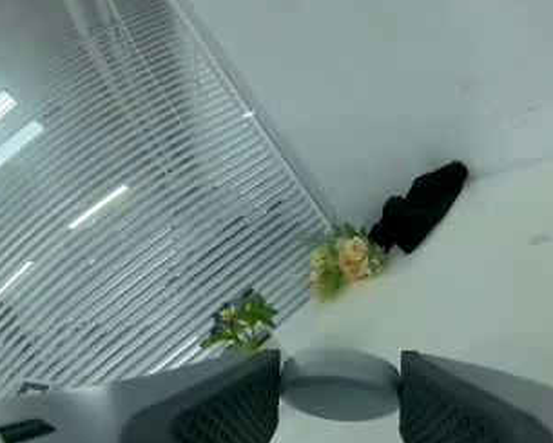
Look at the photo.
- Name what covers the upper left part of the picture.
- Slatted window blinds
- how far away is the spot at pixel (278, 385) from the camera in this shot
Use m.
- 0.107 m
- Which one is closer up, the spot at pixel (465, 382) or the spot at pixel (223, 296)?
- the spot at pixel (465, 382)
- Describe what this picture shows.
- A gripper holds a smooth, rounded grey object over a white surface, with flowers, a green plant, a dark item and a window with slatted blinds beyond it.
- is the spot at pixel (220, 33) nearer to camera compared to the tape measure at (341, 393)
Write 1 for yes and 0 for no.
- 0
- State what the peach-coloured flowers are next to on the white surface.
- The peach-coloured flowers are next to a crumpled-looking black item.
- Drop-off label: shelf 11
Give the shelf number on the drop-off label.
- Shelf 11
